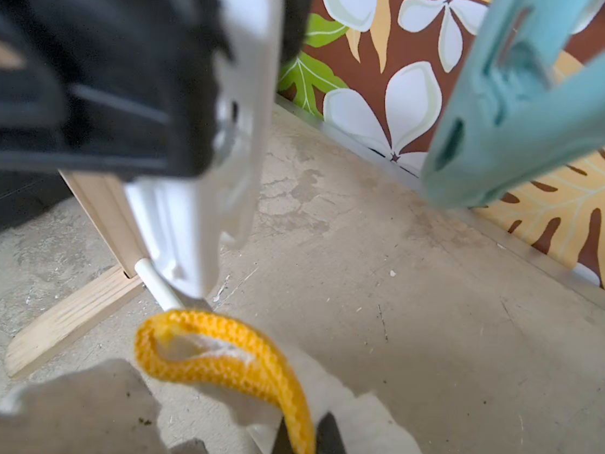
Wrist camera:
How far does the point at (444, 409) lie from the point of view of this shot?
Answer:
It's 260 mm away.
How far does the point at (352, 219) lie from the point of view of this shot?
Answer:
It's 364 mm away.
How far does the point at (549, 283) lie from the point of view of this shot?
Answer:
It's 323 mm away.
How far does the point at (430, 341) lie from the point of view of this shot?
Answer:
It's 290 mm away.
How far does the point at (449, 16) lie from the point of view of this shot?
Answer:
It's 311 mm away.
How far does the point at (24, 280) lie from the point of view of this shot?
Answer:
It's 320 mm away.
